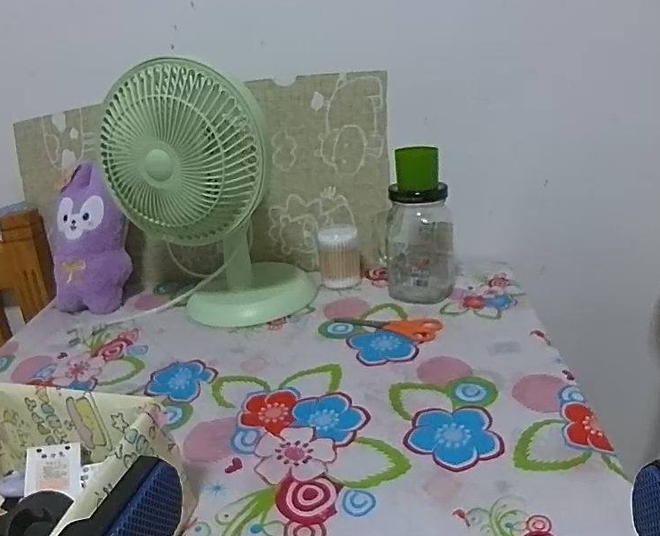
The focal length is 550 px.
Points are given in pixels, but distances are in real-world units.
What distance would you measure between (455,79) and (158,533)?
732 millimetres

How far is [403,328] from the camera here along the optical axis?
622 millimetres

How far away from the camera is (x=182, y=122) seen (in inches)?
21.37

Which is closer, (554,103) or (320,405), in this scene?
(320,405)

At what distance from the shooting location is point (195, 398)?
0.526 metres

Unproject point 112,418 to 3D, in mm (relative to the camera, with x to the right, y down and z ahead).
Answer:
(-156, 103, 357)

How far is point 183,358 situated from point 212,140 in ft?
0.803

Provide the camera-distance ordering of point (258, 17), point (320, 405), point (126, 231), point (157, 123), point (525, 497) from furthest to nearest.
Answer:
point (126, 231) > point (258, 17) > point (157, 123) > point (320, 405) > point (525, 497)

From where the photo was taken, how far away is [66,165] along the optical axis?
80.2 cm

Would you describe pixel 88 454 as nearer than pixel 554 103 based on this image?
Yes

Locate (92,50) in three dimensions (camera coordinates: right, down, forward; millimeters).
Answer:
(-371, -333, 739)

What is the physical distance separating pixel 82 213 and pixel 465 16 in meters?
0.606

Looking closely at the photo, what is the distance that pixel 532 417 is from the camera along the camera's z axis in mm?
441

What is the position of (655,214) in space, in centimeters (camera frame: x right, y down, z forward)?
(51.3, -9.4, 76.1)

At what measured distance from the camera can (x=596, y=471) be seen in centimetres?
36.2

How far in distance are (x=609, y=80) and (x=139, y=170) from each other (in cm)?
65.0

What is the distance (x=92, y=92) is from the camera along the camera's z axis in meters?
0.762

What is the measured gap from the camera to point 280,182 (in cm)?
79.4

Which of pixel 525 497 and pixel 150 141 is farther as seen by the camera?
pixel 150 141

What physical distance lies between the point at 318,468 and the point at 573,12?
2.256 ft

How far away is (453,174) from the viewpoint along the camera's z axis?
77.1cm

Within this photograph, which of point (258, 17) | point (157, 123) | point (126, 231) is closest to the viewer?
point (157, 123)

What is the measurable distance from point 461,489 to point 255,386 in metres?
0.242
